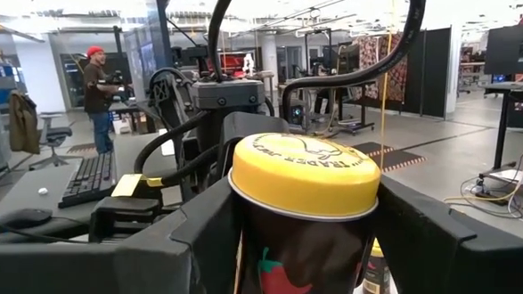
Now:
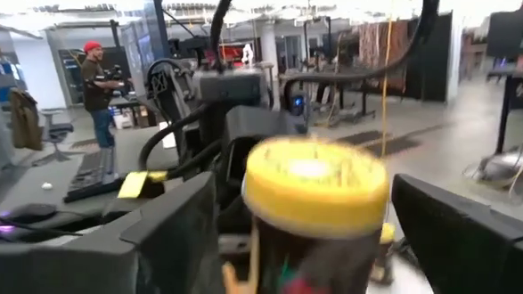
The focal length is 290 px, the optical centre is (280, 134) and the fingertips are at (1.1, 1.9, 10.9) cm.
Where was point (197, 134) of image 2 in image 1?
[195, 144]
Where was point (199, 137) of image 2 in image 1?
[197, 147]
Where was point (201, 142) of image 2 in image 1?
[199, 151]
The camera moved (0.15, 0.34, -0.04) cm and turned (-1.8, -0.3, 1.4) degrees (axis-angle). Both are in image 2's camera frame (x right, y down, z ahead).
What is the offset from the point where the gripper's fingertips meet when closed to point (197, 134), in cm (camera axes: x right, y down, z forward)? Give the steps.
Same point in image 1: (195, 144)
Lens distortion: small
With the camera's turn undone = (195, 144) rotated by (1.8, 0.3, -1.4) degrees = (197, 137)
Parallax in y = 137 - 134 = 3 px, too small to triangulate
Estimated depth ≈ 26.5 cm
Right of the camera = (x - centre x) * depth / focal length = (197 - 280) * 26.5 / 290 = -7.6 cm
Down from the camera = (y - centre y) * depth / focal length = (134 - 134) * 26.5 / 290 = 0.0 cm
From the fingertips = (right, down, depth) - fingertips = (-7.6, 0.0, 26.5) - (1.1, 1.9, 10.9) = (-8.7, -1.9, 15.6) cm
Is that point where the fingertips would close? no
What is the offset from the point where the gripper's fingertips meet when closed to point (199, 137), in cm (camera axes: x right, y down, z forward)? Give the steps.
Same point in image 1: (197, 147)
Lens distortion: small
With the camera's turn undone = (197, 147) rotated by (1.8, 0.3, -1.4) degrees = (199, 140)
Parallax in y = 140 - 137 = 3 px, too small to triangulate
Estimated depth ≈ 26.2 cm
Right of the camera = (x - centre x) * depth / focal length = (199 - 280) * 26.2 / 290 = -7.3 cm
Down from the camera = (y - centre y) * depth / focal length = (137 - 134) * 26.2 / 290 = 0.3 cm
From the fingertips = (right, down, depth) - fingertips = (-7.3, 0.3, 26.2) - (1.1, 1.9, 10.9) = (-8.4, -1.6, 15.3) cm
Is that point where the fingertips would close? no
